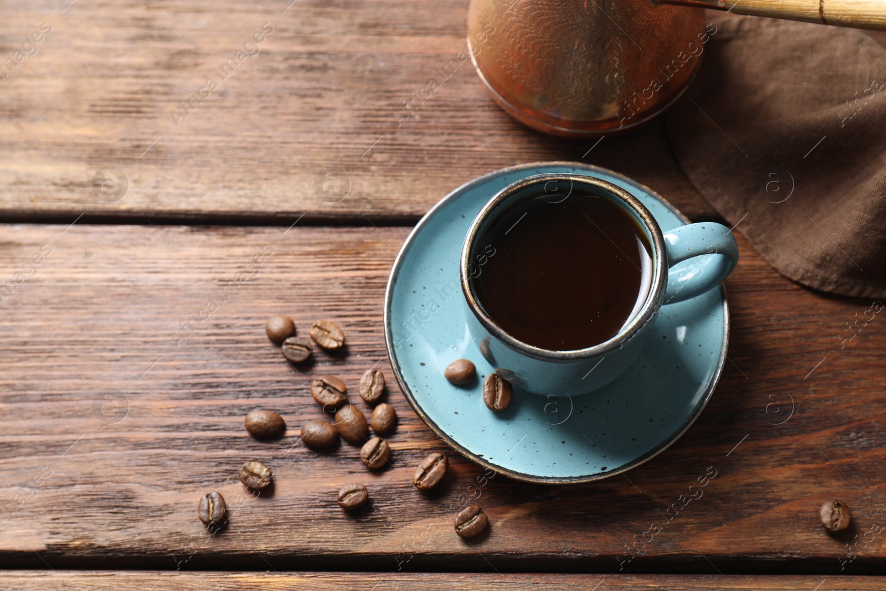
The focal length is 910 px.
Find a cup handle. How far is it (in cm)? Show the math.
Pixel: (704, 261)
Opposite edges: (664, 303), (724, 226)
Span in pixels = √((724 − 664)² + (303 − 226)²) = 98 px
Physical span ≈ 3.2 cm
Distance = focal length × physical span ÷ span in pixels = 910 × 3.2 ÷ 98 = 29.7 cm
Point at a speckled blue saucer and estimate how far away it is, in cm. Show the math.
Pixel: (536, 417)
Opposite edges: (387, 295), (695, 417)
Span in pixels = √((695 − 387)² + (417 − 295)²) = 331 px
Physical span ≈ 11.5 cm
Distance = focal length × physical span ÷ span in pixels = 910 × 11.5 ÷ 331 = 31.6 cm
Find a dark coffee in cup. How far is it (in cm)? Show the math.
Pixel: (562, 270)
Opposite edges: (468, 273), (652, 264)
Span in pixels = √((652 − 468)² + (273 − 264)²) = 184 px
Physical span ≈ 6.1 cm
Distance = focal length × physical span ÷ span in pixels = 910 × 6.1 ÷ 184 = 30.2 cm
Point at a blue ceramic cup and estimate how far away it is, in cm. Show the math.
Pixel: (611, 357)
Opposite edges: (475, 338), (730, 232)
Span in pixels = √((730 − 475)² + (338 − 232)²) = 276 px
Physical span ≈ 8.9 cm
Distance = focal length × physical span ÷ span in pixels = 910 × 8.9 ÷ 276 = 29.3 cm
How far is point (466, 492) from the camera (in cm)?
33.5
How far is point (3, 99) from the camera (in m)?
0.383
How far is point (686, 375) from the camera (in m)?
0.316
